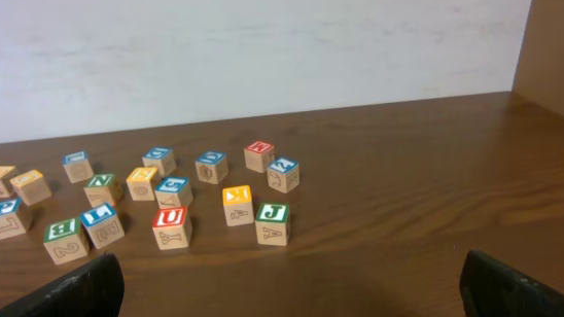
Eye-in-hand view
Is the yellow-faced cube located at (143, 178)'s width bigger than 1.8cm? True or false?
true
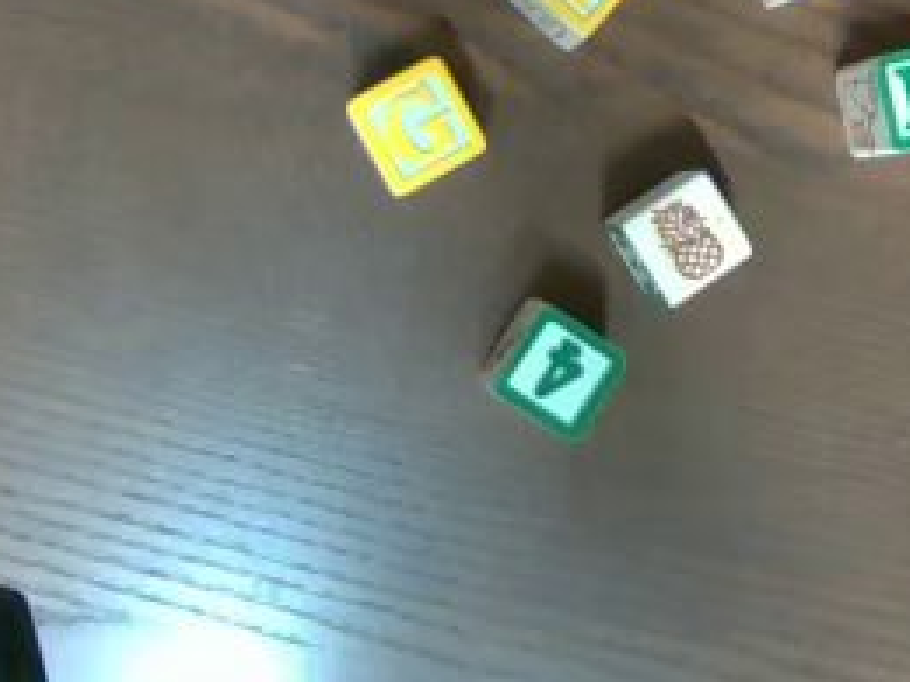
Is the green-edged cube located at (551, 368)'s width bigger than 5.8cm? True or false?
false
